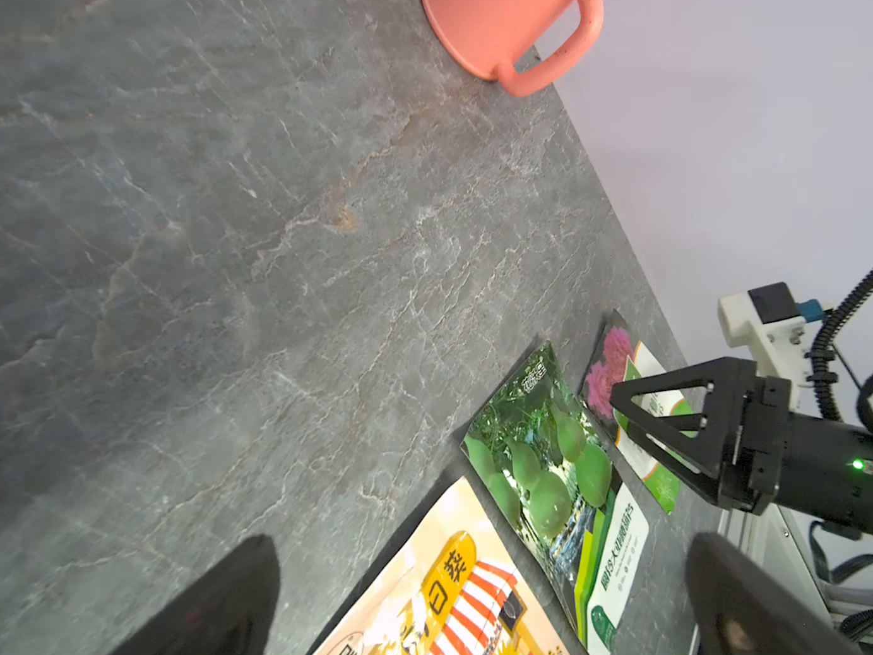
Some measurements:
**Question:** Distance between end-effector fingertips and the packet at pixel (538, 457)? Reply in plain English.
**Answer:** roughly 0.203 meters

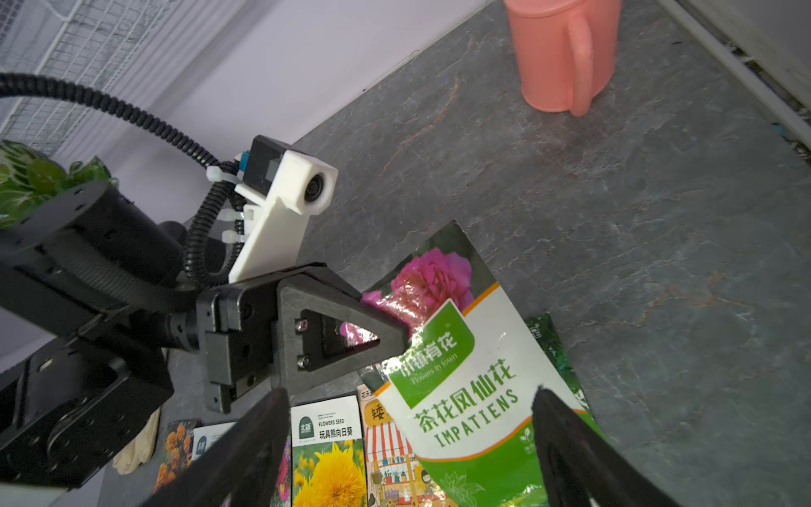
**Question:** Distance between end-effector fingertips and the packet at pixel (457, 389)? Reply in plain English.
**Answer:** roughly 0.069 meters

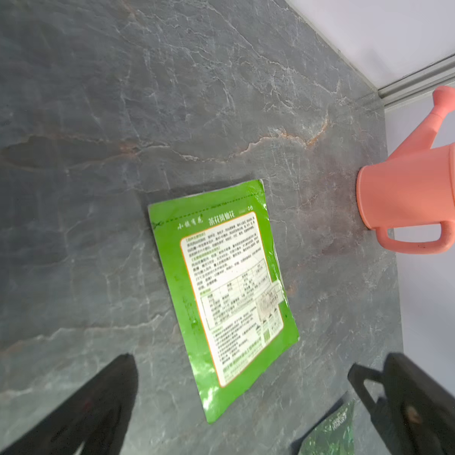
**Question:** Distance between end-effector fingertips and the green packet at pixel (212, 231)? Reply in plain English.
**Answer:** roughly 0.112 meters

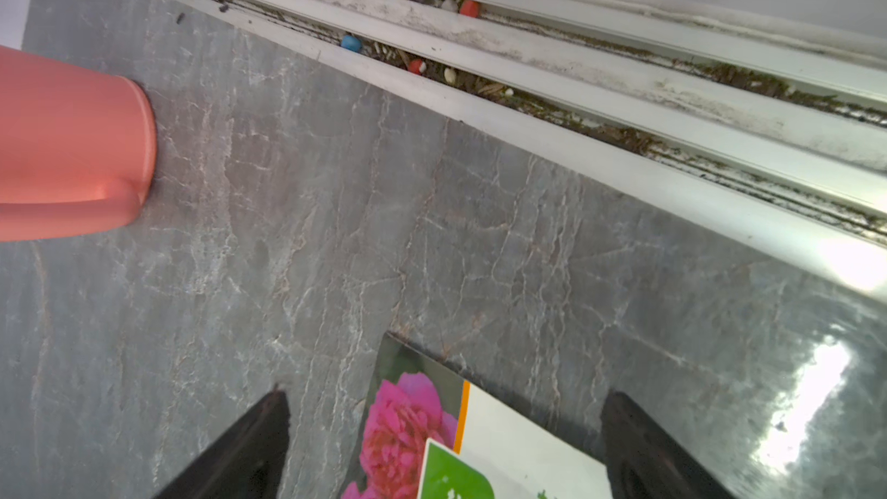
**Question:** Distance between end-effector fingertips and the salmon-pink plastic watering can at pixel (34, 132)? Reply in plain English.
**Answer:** roughly 0.236 meters

